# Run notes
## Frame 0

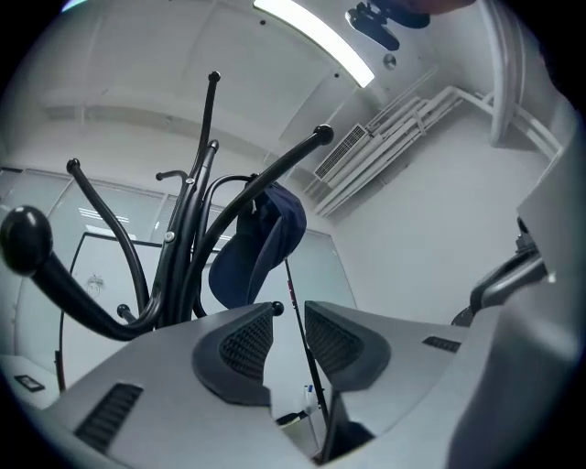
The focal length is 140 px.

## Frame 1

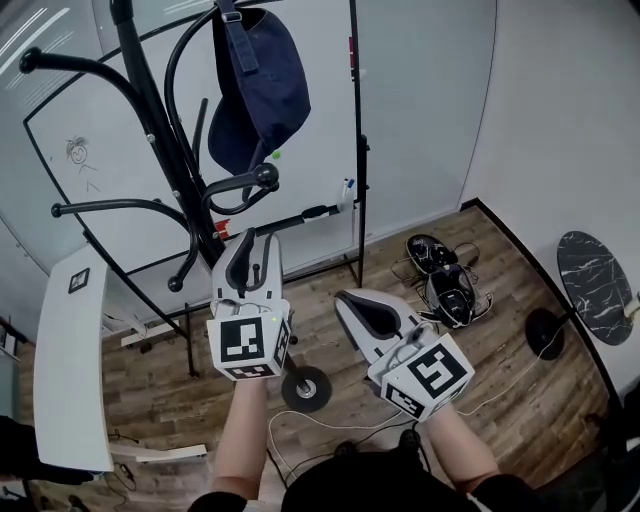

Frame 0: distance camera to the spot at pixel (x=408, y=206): 1.56 meters
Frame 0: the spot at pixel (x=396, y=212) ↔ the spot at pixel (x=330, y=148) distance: 1.44 meters
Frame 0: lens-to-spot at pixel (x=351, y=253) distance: 2.16 meters
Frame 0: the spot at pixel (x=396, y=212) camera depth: 1.69 meters
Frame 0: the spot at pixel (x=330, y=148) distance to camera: 2.06 meters
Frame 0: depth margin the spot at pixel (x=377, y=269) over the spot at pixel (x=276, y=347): 1.19 meters
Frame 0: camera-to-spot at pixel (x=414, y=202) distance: 1.50 meters
